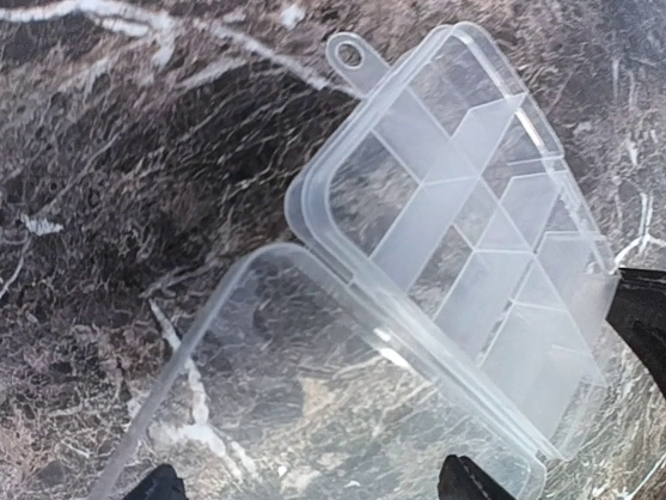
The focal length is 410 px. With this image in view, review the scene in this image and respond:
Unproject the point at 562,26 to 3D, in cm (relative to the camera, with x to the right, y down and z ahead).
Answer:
(10.9, -10.5, 15.3)

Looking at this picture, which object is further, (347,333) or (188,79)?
(347,333)

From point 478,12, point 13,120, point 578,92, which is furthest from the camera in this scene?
point 578,92

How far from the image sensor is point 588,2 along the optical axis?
159 millimetres

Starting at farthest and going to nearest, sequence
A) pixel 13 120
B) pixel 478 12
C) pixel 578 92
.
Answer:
pixel 578 92 > pixel 478 12 > pixel 13 120

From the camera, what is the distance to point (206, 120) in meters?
0.113

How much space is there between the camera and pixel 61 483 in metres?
0.107

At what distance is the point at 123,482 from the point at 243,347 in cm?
6.8

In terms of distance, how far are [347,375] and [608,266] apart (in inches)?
3.93

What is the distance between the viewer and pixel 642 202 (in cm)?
18.2

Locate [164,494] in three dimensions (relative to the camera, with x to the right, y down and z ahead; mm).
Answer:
(-36, 52, 72)

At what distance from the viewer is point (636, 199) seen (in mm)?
179

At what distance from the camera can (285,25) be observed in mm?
117

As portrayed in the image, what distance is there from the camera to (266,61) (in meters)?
0.116

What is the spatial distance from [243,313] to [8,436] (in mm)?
97

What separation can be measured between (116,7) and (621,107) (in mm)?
228

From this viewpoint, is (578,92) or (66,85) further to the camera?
(578,92)

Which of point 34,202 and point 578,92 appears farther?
point 578,92

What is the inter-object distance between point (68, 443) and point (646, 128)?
30.7 centimetres

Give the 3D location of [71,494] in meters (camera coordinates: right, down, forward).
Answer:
(-0.093, 0.088, 0.108)

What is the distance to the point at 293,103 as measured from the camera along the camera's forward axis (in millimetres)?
120

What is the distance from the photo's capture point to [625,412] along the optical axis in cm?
20.1

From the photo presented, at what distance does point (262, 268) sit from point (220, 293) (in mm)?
15
